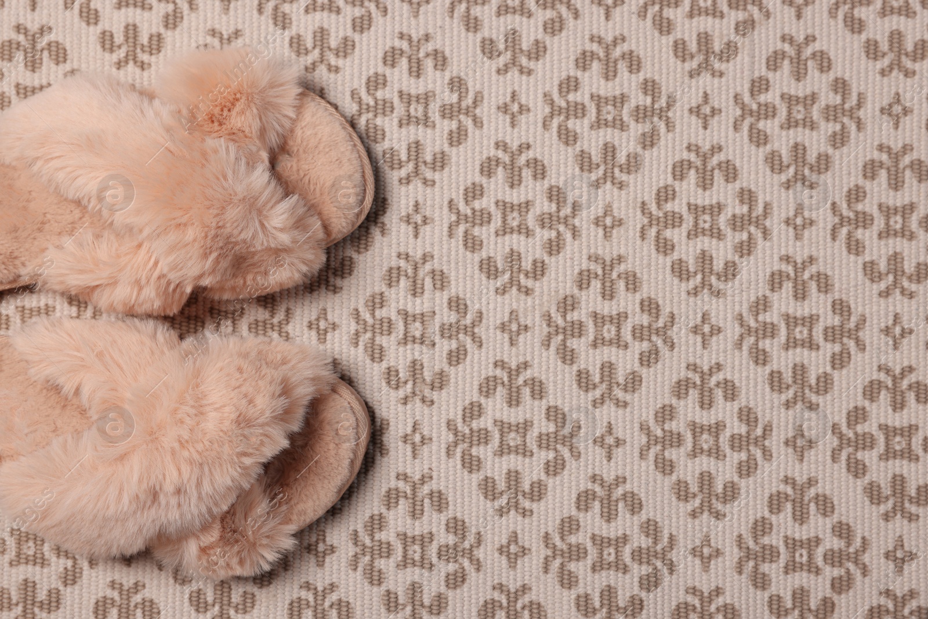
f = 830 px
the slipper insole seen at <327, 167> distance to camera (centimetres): 41.4
